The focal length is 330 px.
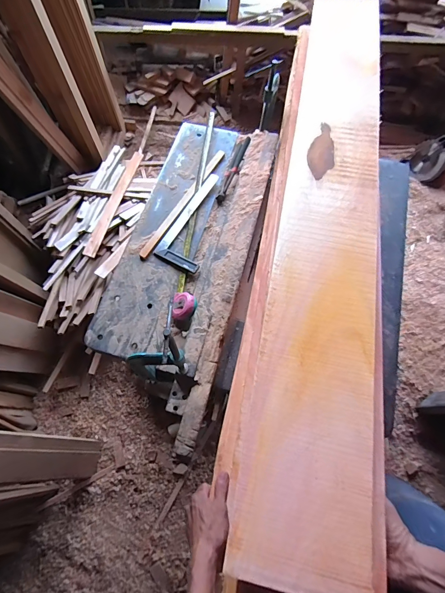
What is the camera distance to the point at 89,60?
1.673m

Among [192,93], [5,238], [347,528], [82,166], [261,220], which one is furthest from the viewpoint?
[192,93]

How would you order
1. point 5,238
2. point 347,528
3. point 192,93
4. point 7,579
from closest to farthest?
point 347,528
point 7,579
point 5,238
point 192,93

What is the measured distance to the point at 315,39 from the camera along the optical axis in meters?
0.976

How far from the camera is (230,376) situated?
0.751m

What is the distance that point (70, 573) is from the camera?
1.079m

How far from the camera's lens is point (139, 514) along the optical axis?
3.872 feet

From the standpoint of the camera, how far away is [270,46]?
5.670 feet

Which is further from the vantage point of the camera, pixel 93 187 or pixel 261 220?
pixel 93 187

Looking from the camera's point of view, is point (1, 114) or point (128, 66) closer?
point (1, 114)

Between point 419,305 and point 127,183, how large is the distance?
1459mm

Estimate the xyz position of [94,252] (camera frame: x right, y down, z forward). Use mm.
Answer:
(-539, -185, 1343)

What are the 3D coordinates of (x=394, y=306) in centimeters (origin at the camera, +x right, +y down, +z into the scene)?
(41.5, 2.4, 83.9)

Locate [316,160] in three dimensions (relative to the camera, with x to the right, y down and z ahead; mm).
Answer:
(211, -313, 774)

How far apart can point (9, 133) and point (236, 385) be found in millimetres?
1623

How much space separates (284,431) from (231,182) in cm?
68.9

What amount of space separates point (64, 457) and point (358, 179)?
1271 millimetres

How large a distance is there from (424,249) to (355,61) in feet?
3.390

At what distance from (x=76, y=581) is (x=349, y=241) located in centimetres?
135.2

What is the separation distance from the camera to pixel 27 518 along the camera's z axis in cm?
108.8

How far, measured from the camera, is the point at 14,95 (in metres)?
1.379

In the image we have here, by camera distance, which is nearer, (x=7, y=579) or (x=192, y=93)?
(x=7, y=579)

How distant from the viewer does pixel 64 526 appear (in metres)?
1.132
